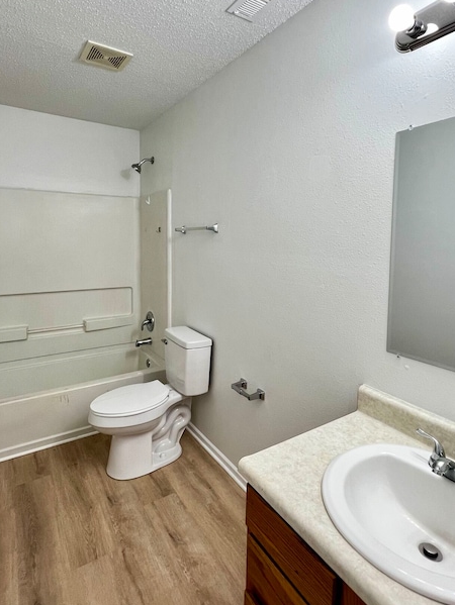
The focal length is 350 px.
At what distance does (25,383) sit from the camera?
293cm

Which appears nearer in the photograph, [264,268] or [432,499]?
[432,499]

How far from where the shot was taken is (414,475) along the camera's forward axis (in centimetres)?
100

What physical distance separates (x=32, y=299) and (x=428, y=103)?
9.76 ft

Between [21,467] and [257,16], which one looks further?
[21,467]

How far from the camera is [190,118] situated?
2.31m

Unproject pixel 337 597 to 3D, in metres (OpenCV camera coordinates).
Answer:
(0.23, 0.59, 0.79)

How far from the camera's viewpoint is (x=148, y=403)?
7.14ft

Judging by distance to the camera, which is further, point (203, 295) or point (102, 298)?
point (102, 298)

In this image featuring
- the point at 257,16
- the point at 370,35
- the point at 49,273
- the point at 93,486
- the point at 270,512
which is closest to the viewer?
the point at 270,512

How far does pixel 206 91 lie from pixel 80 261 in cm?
177

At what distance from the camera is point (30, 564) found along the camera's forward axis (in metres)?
1.69

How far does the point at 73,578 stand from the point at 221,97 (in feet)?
8.04

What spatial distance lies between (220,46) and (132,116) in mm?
1292

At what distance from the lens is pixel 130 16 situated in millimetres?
1463

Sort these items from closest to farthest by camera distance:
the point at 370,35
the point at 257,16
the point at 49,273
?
the point at 370,35 < the point at 257,16 < the point at 49,273

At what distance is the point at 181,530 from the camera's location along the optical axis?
73.2 inches

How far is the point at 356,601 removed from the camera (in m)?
0.75

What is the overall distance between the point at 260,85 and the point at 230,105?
28 centimetres

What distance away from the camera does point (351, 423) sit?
1.23 m

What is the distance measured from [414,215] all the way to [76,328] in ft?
9.37

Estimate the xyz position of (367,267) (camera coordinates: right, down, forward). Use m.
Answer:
(0.51, -0.14, 1.26)

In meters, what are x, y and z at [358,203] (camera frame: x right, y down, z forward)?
(0.48, -0.37, 1.26)
